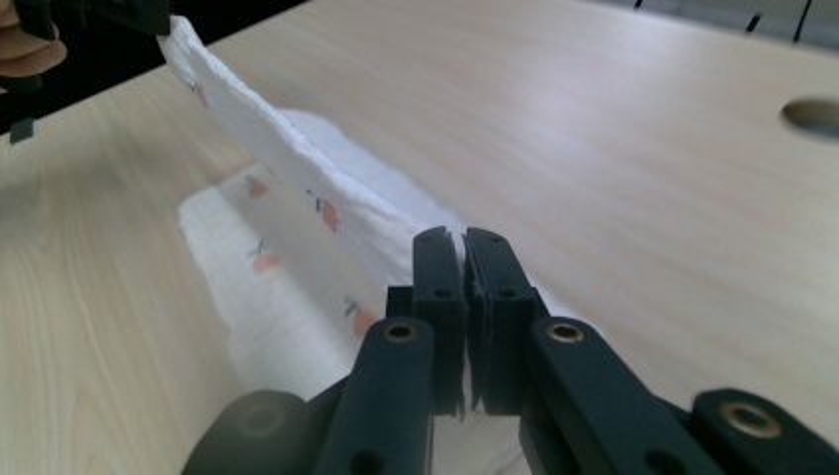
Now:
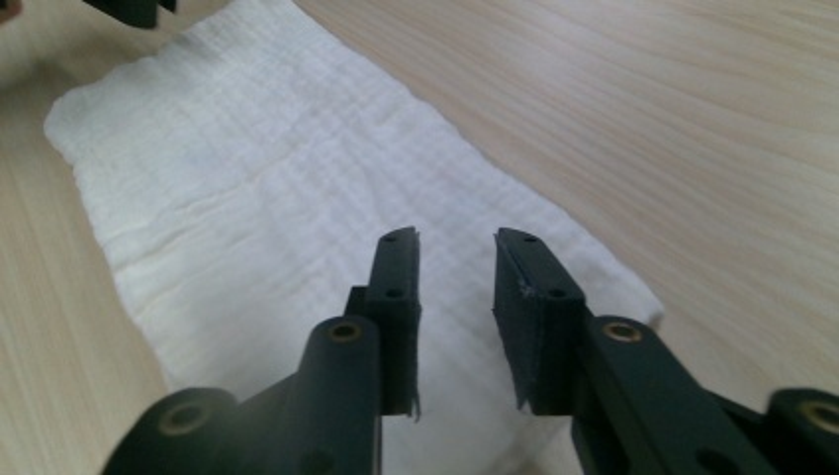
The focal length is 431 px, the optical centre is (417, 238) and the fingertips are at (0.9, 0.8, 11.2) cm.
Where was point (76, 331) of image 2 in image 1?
[166, 381]
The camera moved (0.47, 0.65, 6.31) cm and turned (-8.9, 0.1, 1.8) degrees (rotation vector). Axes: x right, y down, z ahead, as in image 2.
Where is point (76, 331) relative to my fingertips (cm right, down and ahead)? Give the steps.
Same point in image 1: (166, 381)
Lens distortion: small
Without the rotation = (166, 381) rotated by (8.9, -0.1, -1.8) degrees = (178, 317)
Disparity in x = 178 - 76 = 102 px
Pixels from centre = 178 - 417 = -239 px
Depth = (focal length * move right - pixels from centre * move ahead) / disparity = (431 * 0.47 - (-239) * 6.31) / 102 = (202.57 - (-1508.09)) / 102 = 1710.66 / 102 = 16.8 cm
Right of the camera: about -13.5 cm
Down from the camera: about 3.7 cm
From the fingertips = (right, down, depth) - fingertips = (-13.5, 3.7, 16.8) - (0.9, 0.8, 11.2) = (-14.4, 2.9, 5.6) cm
If I closed now, would that point be between the fingertips? no
